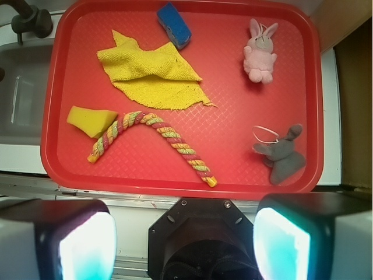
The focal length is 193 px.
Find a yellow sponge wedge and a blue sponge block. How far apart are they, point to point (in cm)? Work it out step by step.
Yellow sponge wedge: at (90, 121), depth ≈ 27.8 cm
Blue sponge block: at (174, 24), depth ≈ 28.5 cm
Gap in the image plane ≈ 19.4 cm
Depth gap = 28.5 - 27.8 = 0.7 cm
Distance = √(gap in the image plane² + depth gap²) = √(19.4² + 0.7²) = 19.4 cm
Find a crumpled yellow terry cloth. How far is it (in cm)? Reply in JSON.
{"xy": [148, 76], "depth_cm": 28.9}
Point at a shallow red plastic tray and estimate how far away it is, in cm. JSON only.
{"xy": [233, 174], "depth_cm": 27.9}
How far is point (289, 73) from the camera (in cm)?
28.4
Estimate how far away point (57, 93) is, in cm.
30.6
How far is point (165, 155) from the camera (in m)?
0.289
